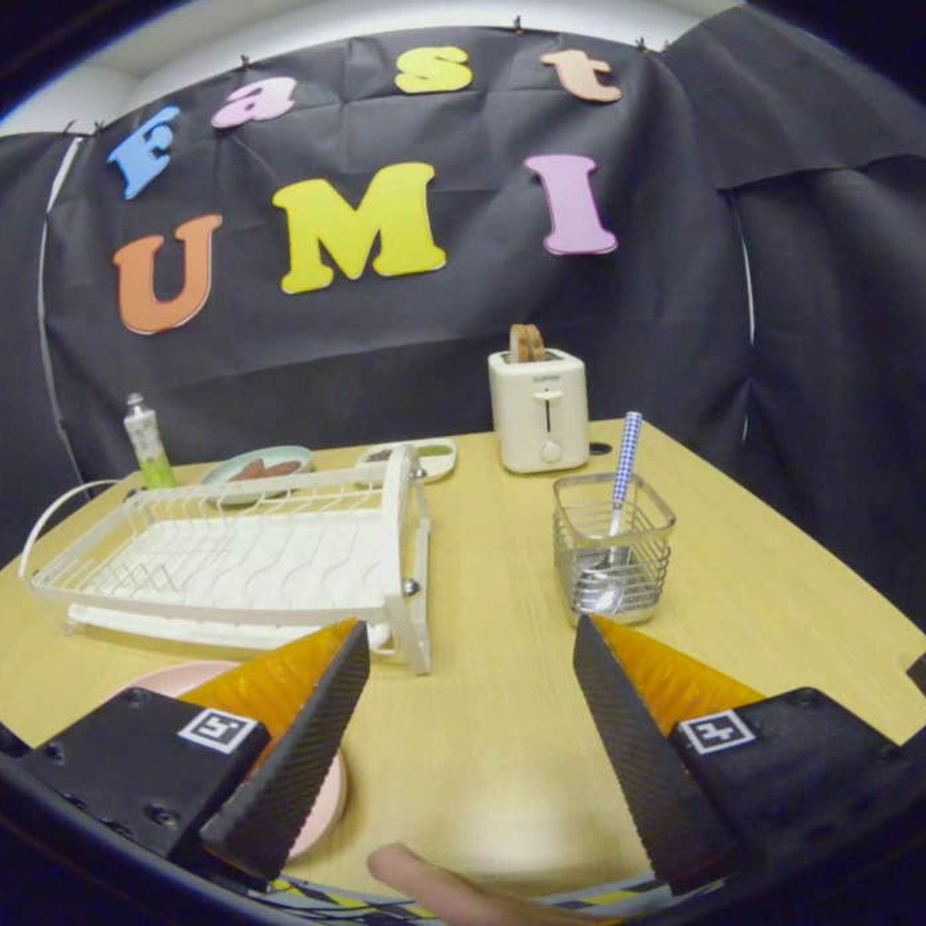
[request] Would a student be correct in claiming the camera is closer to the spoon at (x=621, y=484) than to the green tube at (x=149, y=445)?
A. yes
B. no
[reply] A
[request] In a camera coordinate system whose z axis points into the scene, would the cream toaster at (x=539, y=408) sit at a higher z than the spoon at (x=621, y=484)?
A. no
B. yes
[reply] B
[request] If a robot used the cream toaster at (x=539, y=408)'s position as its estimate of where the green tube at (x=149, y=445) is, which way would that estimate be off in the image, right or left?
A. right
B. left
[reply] A
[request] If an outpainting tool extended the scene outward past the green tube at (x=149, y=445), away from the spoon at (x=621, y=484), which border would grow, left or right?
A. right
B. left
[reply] B
